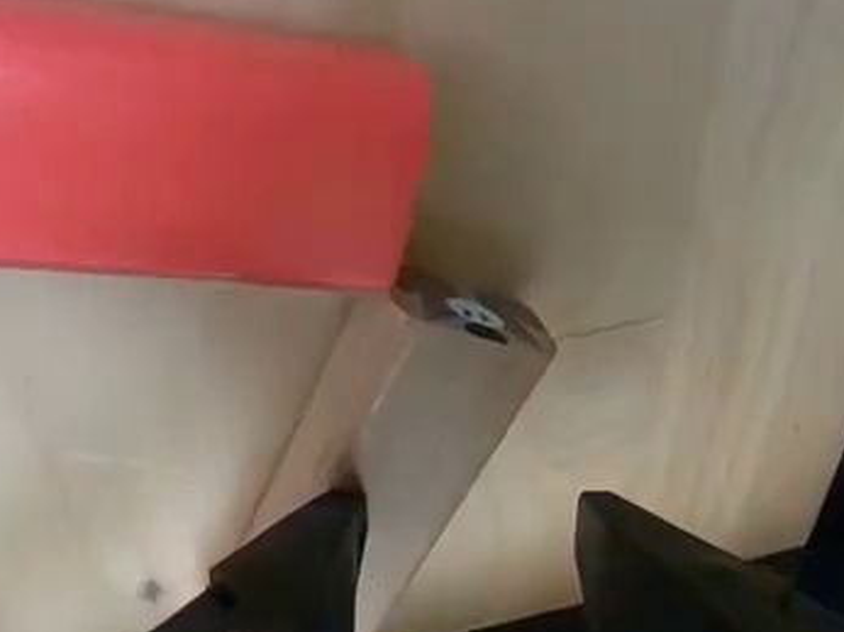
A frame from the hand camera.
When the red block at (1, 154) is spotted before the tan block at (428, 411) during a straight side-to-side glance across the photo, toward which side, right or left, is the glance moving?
right
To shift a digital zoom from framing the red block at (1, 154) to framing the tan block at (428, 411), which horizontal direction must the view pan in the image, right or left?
right
